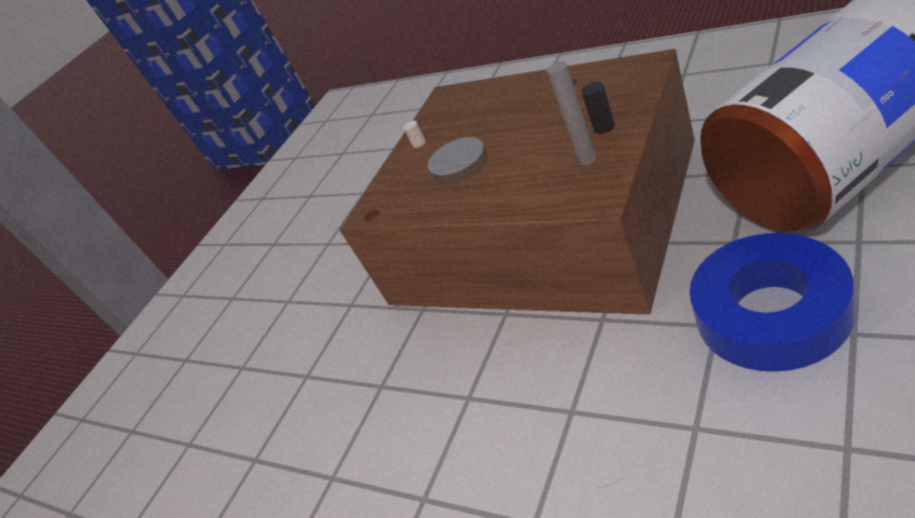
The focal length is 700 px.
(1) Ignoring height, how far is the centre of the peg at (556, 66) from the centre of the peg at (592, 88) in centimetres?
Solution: 2.6
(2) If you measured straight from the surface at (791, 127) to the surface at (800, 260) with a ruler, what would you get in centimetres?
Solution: 5.9
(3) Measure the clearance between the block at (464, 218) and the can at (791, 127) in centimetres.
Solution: 1.8
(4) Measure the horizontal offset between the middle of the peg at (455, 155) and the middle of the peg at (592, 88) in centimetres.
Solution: 8.2
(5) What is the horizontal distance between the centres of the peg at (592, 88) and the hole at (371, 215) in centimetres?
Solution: 13.5
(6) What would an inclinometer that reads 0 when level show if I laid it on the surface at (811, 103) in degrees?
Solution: 28
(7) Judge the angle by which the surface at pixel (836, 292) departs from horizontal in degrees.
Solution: 0
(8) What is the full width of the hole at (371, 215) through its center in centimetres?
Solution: 1.0
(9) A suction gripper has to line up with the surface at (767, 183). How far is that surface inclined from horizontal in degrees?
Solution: 90
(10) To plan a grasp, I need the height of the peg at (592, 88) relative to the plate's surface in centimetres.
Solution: 2.4
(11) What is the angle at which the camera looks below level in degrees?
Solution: 37
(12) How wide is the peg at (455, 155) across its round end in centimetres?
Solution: 3.3
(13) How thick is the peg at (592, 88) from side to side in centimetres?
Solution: 1.1
